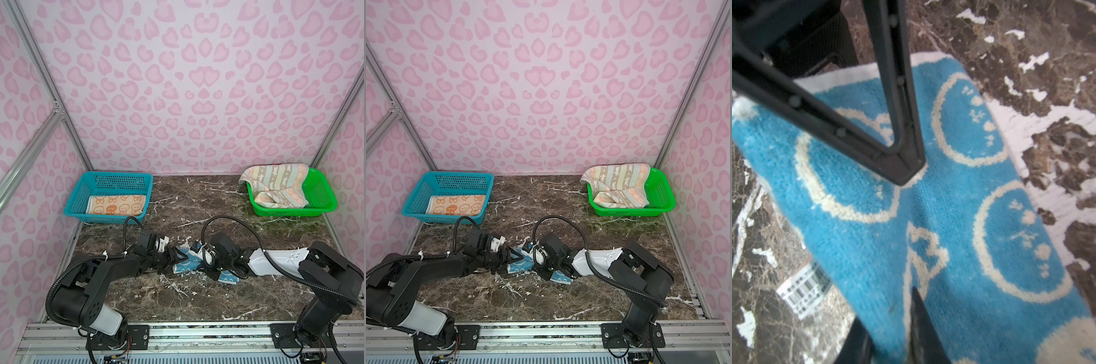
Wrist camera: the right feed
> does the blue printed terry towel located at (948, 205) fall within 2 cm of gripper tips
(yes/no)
no
